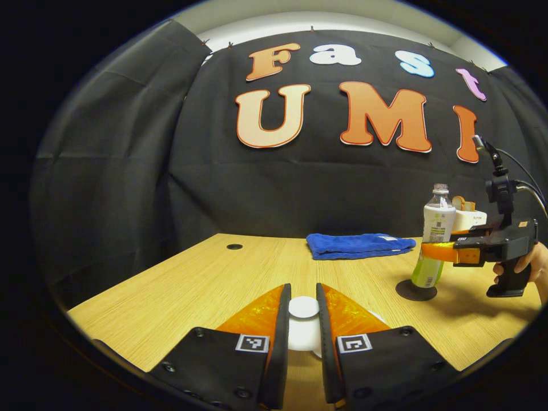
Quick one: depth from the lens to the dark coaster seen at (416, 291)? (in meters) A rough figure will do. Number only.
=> 0.26
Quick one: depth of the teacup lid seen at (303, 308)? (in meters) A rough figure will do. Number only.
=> 0.10
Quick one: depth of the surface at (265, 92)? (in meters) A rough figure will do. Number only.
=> 0.67
